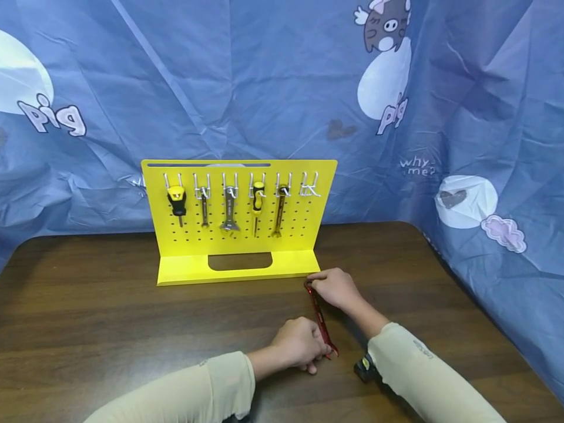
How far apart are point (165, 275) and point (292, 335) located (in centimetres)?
30.3

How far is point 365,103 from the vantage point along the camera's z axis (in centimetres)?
52.0

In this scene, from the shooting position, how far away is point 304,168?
0.573 metres

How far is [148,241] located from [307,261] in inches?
14.97

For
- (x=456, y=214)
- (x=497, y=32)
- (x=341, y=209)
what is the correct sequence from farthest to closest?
(x=341, y=209)
(x=456, y=214)
(x=497, y=32)

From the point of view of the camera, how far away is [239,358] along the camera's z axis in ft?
1.350

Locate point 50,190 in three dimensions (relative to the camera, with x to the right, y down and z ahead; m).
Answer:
(-0.453, -0.045, 0.547)

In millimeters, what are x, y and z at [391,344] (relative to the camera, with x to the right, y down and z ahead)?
(163, 223, 458)

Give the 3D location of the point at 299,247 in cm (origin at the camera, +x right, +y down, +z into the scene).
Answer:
(4.0, 9.7, 71.8)

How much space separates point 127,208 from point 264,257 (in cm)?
32.6

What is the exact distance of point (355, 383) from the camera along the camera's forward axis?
511 millimetres

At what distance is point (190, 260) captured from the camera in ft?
2.136

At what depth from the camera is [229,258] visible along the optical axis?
684 mm

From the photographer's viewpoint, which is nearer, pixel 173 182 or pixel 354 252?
pixel 173 182

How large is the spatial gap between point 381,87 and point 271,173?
0.802ft

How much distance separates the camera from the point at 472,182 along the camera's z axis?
2.046ft

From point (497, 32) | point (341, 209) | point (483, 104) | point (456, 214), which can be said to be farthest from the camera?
point (341, 209)

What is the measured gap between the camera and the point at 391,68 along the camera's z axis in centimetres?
48.9

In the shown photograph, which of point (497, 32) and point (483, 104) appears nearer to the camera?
point (497, 32)

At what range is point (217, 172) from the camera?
535mm

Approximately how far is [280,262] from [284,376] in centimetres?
26.1

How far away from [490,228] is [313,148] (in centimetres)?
38.9
